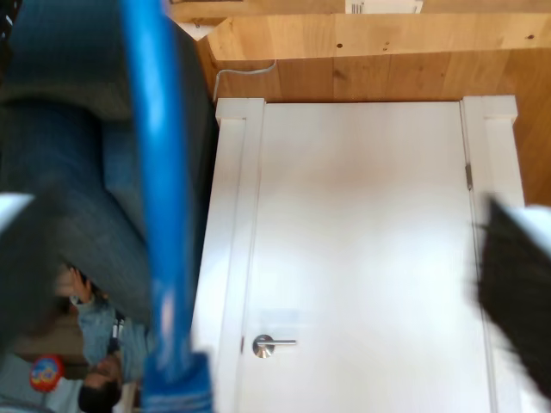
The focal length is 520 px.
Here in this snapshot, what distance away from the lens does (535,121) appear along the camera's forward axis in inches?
82.57

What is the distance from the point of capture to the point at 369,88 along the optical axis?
2.07 meters

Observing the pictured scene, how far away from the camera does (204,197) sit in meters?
2.00

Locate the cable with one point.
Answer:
[158,215]

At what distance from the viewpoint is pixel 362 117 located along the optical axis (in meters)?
2.10

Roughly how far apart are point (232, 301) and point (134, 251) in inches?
20.74

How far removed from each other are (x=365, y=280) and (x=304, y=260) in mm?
222

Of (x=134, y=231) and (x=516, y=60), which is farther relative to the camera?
(x=516, y=60)

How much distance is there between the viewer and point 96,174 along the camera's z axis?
1121 millimetres

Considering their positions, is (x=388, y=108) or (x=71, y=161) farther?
(x=388, y=108)

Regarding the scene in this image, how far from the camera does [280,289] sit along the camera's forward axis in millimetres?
1794

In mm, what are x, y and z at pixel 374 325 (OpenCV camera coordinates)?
(302, 393, 1708)

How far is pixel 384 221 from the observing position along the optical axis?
1.88 meters

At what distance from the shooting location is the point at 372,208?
1.91 meters

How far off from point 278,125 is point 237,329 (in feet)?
2.76

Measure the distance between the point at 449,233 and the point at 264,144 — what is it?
0.78 m

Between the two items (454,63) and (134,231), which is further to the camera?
(454,63)

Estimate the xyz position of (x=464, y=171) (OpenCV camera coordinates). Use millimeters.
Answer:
(674, -122, 1945)
